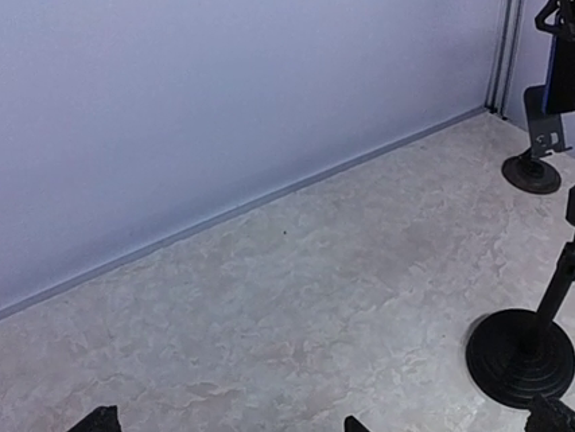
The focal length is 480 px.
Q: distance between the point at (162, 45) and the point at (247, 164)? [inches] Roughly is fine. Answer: 8 in
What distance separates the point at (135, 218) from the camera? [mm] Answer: 565 mm
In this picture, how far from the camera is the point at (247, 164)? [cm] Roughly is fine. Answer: 62 cm
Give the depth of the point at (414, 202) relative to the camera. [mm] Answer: 610 mm
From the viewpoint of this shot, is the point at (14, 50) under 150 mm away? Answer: no
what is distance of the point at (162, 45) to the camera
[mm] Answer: 468 mm
